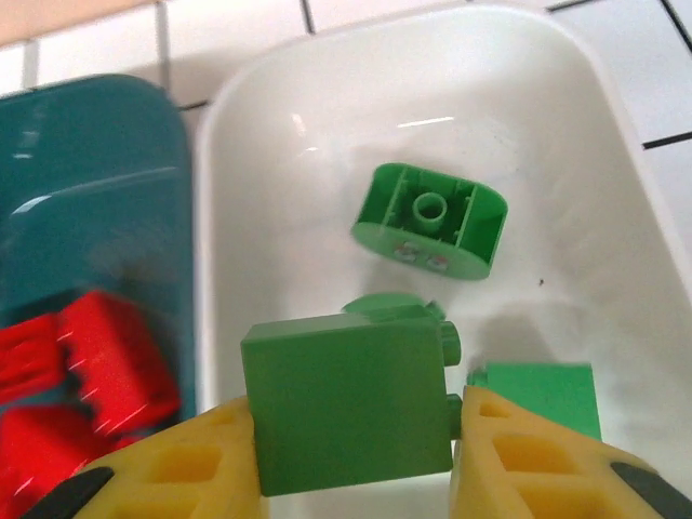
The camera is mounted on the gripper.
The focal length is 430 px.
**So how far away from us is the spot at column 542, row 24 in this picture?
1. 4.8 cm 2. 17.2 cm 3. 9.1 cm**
2.

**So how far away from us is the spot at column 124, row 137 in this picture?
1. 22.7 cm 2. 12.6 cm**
1.

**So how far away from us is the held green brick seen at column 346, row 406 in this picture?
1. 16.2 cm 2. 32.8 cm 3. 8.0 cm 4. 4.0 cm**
3.

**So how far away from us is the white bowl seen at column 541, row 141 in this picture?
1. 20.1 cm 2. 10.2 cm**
1.

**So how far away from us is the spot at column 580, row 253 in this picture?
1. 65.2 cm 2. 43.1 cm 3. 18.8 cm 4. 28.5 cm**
3.

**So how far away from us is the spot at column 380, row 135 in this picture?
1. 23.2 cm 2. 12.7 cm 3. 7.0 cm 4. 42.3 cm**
1.

